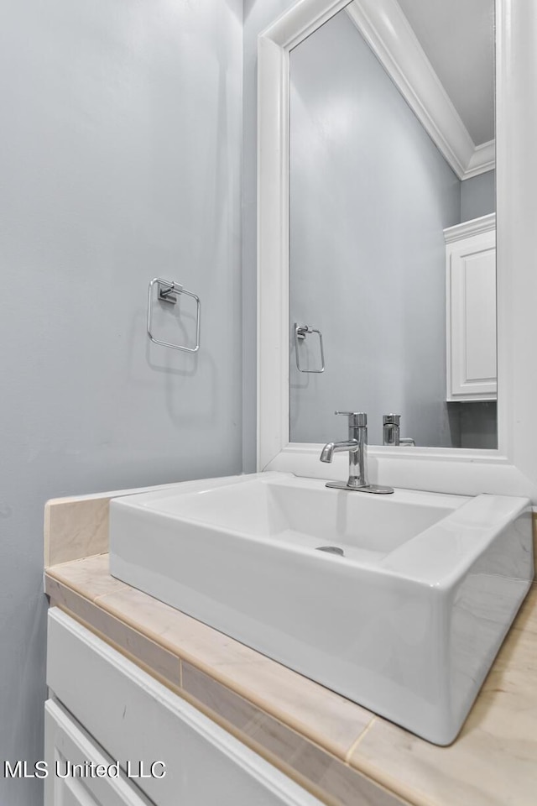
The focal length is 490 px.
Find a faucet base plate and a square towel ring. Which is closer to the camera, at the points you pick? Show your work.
Faucet base plate: at (362, 489), depth ≈ 96.7 cm
Square towel ring: at (171, 297), depth ≈ 111.0 cm
Compare the depths: 96.7 < 111.0
Answer: faucet base plate
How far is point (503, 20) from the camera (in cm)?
90.9
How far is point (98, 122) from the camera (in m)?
0.984
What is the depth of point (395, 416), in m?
1.059
